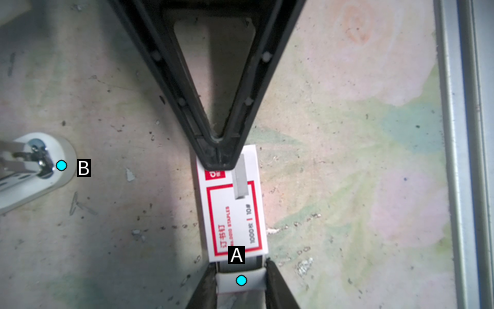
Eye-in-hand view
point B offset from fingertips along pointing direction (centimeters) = 2.0
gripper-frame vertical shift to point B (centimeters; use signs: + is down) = -4.9
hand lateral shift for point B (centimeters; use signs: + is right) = -9.1
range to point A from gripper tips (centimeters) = 0.7
